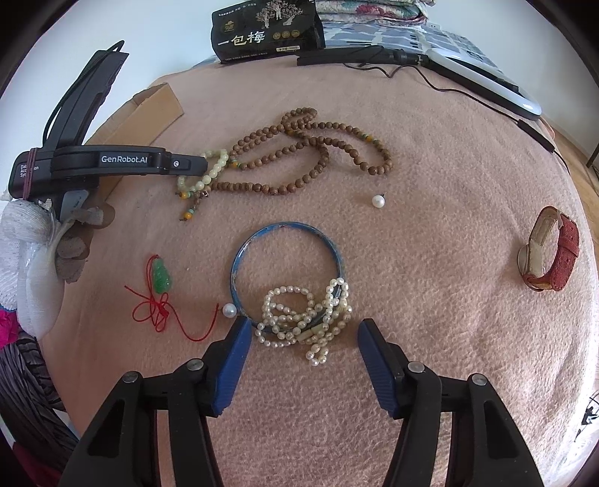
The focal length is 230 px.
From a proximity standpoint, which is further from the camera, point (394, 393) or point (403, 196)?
point (403, 196)

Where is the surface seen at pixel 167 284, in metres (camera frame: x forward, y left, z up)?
(0.150, 0.099, -0.018)

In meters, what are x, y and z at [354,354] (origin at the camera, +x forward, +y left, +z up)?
(0.114, -0.029, -0.051)

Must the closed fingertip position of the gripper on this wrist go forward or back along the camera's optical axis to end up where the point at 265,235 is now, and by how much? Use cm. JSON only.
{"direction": "forward", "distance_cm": 2.3}

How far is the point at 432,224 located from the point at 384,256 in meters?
0.04

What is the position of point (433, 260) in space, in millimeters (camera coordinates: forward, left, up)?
(125, -81, 0)

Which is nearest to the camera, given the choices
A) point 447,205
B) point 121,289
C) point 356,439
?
point 356,439

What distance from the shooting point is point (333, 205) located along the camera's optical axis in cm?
15.2

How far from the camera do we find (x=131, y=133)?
8.46 inches

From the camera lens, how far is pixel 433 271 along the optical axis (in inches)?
4.84

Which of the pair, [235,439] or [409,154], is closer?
[235,439]

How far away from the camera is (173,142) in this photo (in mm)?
238

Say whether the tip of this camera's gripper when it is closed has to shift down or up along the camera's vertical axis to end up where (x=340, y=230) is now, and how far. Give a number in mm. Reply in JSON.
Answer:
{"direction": "up", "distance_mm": 55}

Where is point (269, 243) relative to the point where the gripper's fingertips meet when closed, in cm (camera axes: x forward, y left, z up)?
(2.0, 2.2, 4.7)

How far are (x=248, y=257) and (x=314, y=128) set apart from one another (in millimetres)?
135

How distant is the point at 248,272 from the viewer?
0.14 metres

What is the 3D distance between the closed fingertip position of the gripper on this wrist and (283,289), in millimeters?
23

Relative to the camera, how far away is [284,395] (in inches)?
4.36

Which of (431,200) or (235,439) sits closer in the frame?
(235,439)

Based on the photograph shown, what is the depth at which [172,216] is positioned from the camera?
178 millimetres

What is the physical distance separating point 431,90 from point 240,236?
12.14 inches

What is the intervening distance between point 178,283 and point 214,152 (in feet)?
0.44

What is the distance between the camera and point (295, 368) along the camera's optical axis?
0.12 m

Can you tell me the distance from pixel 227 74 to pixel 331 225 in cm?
41.6

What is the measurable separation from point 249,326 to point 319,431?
70 mm

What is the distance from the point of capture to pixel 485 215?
0.423 ft

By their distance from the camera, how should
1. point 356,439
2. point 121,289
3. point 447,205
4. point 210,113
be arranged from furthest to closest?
point 210,113 > point 121,289 > point 447,205 > point 356,439
